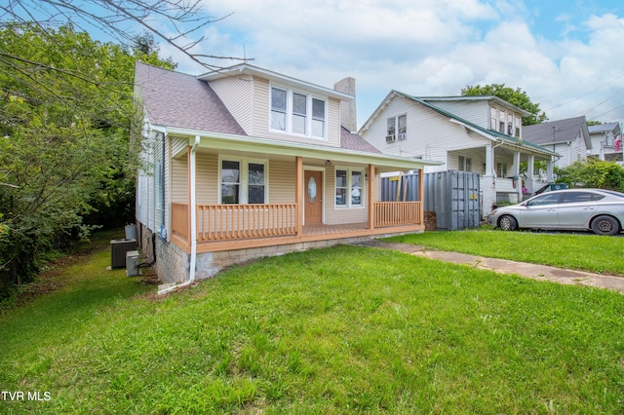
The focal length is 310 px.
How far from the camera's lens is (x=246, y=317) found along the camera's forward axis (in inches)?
153

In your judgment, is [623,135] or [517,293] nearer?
[517,293]

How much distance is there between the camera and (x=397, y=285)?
4.79m

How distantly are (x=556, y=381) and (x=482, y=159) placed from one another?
17976 mm

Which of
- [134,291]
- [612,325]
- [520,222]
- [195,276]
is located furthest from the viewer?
[520,222]

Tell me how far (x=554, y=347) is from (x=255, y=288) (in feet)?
12.5

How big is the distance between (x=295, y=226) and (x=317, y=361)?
16.3 feet

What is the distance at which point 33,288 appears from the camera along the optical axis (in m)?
8.62

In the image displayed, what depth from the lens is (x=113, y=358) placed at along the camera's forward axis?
3248mm

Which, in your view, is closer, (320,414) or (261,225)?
(320,414)

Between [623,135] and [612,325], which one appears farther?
[623,135]

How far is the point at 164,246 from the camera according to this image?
28.4 ft

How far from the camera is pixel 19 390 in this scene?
3.01 meters

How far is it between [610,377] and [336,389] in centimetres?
234

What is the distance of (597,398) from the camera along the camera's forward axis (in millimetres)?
2398

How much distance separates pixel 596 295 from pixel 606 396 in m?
2.23

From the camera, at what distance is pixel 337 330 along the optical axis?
351cm

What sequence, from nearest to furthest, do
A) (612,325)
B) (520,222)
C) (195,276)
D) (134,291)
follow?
(612,325), (195,276), (134,291), (520,222)

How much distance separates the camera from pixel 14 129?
205 inches

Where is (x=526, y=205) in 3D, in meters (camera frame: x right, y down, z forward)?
(7.32, -0.08, 10.39)

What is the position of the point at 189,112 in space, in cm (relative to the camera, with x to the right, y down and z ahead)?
(-363, -282, 906)

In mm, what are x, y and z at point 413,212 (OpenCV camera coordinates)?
(3580, 188, 10727)

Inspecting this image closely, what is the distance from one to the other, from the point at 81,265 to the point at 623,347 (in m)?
14.4
